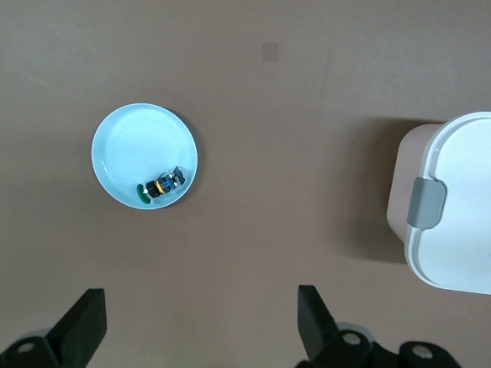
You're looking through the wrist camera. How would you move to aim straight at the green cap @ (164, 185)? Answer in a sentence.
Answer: For the TCP to aim directly at the green cap @ (164, 185), the required in-plane correction is 9.1 cm to the left and 0.3 cm up.
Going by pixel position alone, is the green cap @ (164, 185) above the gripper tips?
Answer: Yes.
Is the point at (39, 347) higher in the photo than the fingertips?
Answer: No.
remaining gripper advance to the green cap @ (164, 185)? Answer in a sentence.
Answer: The forward distance from the fingertips along the gripper's axis to the green cap @ (164, 185) is 38.2 cm.
